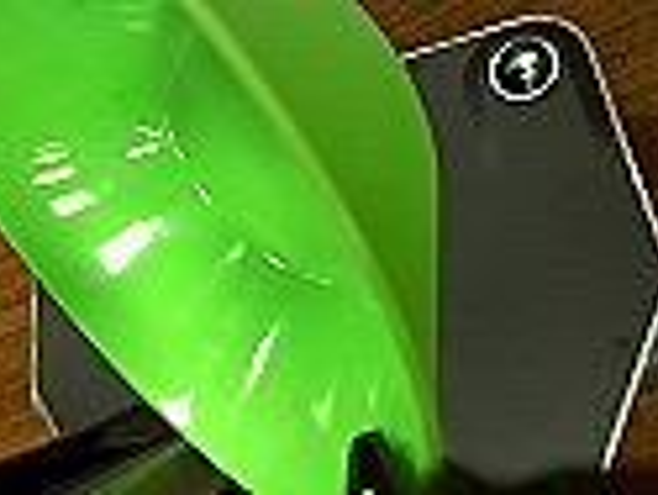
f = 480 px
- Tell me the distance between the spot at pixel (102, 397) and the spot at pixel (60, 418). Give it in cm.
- ~7.0 centimeters
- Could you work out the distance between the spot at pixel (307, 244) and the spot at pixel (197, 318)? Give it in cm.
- ~5.8 centimeters
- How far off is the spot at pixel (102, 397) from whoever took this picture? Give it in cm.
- ~52.5 centimeters
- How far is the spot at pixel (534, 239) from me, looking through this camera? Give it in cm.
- ~38.9 centimeters
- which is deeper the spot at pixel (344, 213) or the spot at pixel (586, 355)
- the spot at pixel (586, 355)
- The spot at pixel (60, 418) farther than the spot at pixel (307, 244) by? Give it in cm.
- ~36.6 centimeters
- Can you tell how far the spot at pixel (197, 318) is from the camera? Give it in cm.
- ~19.5 centimeters
